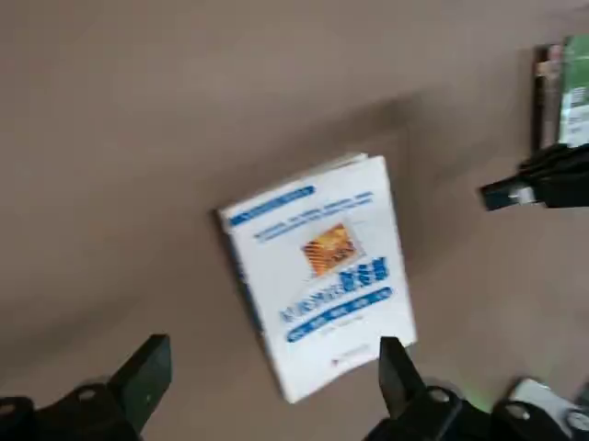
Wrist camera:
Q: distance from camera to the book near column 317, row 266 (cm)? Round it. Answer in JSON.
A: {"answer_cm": 36}
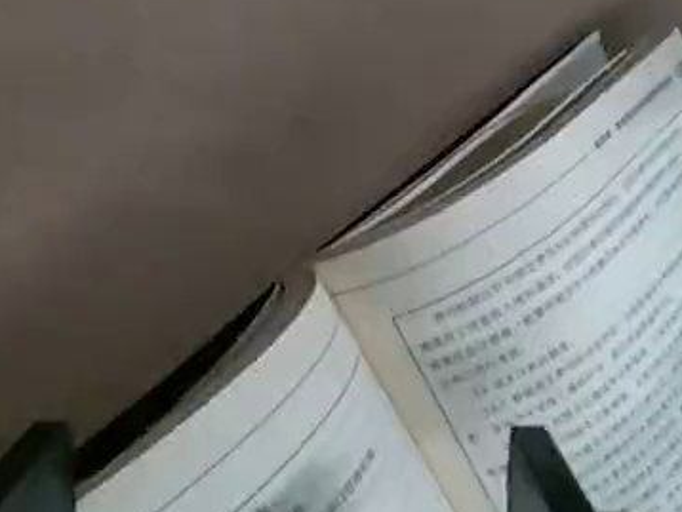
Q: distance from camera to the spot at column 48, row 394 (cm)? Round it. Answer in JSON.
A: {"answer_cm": 17}
